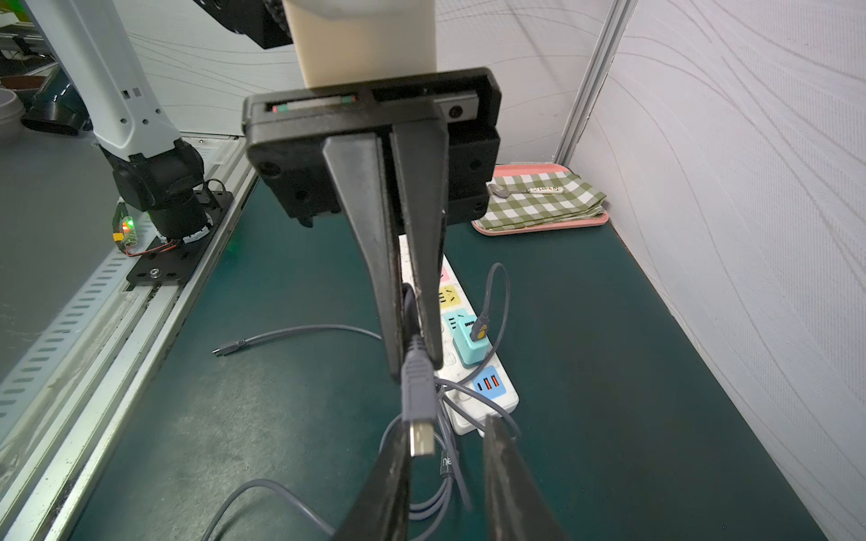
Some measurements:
what's the side-to-side gap from the fingers to the white power strip at 452,299
Use cm. Round it. Format: JSON Use signs: + is right. Answer: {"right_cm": 1}
what's the side-to-side gap from the fingers to the teal adapter at 470,348
Use cm. Round it. Format: JSON Positive means right. Answer: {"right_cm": 3}
If the gripper moves 54 cm in the direction it points, is it still short of the white power strip at 452,299, or not? Format: JSON Answer: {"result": false}
From the tips of the fingers, how far forward along the approach axis is the teal adapter at 470,348? Use cm. Round it. Format: JSON Answer: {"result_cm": 21}
